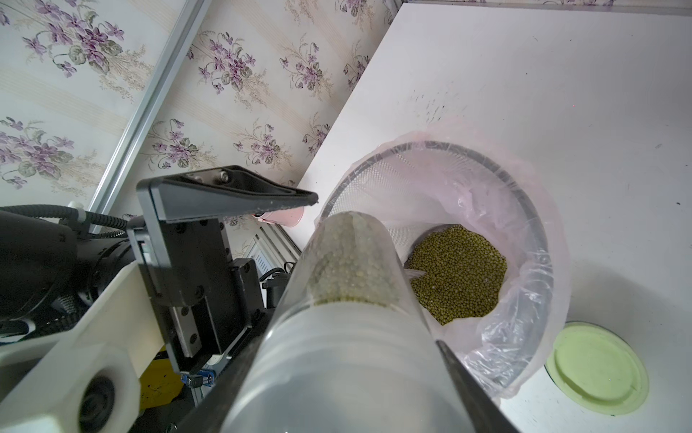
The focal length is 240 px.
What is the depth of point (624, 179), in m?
0.357
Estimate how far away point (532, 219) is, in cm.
18.3
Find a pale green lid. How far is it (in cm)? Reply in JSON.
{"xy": [594, 367], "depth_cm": 26.2}
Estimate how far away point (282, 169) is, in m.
0.752
